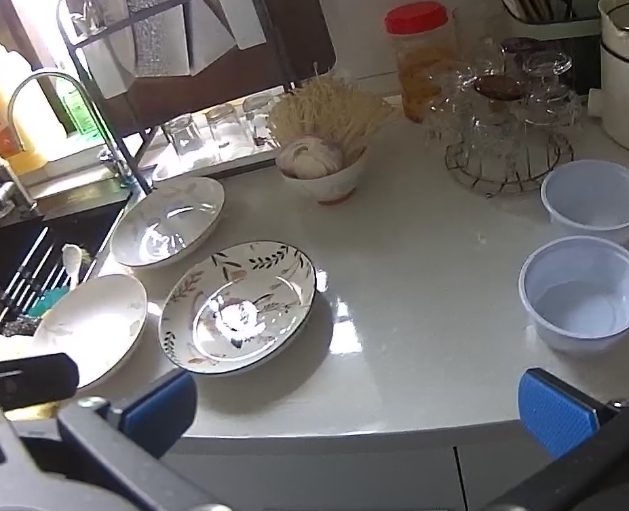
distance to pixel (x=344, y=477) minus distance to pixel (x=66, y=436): 15.2 inches
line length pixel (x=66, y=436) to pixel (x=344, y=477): 17.1 inches
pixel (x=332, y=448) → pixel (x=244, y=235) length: 12.9 inches
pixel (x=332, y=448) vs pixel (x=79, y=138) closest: Pixel (x=332, y=448)
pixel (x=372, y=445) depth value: 16.2 inches
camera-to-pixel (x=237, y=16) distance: 23.9 inches
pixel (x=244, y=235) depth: 26.0 inches
